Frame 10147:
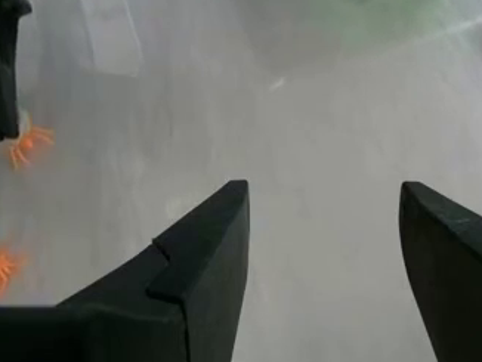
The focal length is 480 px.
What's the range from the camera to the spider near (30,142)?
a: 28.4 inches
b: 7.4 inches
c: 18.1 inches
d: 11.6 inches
d
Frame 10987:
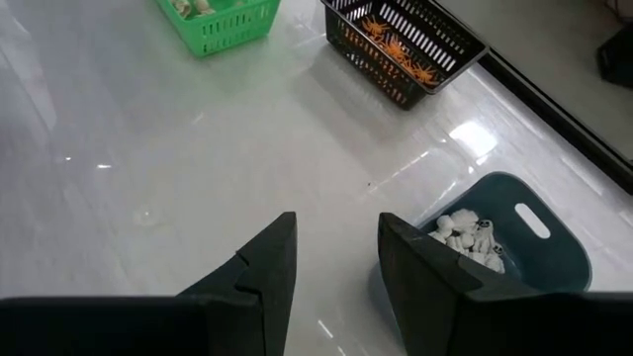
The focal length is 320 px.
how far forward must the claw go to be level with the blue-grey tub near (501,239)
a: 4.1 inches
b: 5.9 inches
b
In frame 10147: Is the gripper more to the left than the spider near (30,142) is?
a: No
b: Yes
a
